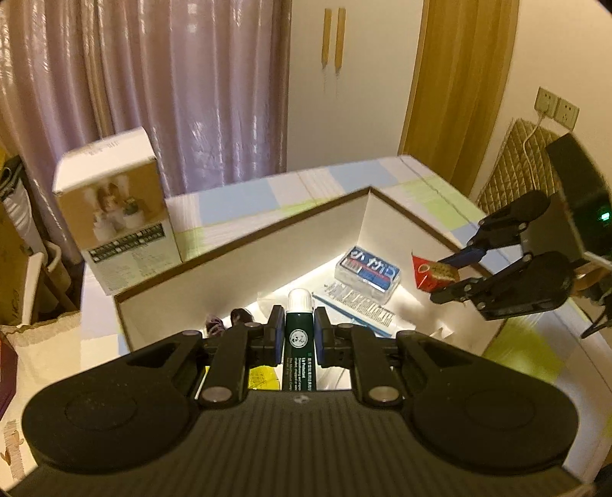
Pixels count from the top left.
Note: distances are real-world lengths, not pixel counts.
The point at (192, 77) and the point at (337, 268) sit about 118.3 centimetres from each other.
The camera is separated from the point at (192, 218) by 48.5 centimetres.
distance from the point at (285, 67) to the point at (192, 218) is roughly 106.8 centimetres
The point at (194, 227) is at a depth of 46.8 centimetres.
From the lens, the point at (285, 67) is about 118.3 centimetres away.
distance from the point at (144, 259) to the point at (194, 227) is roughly 13.1 centimetres
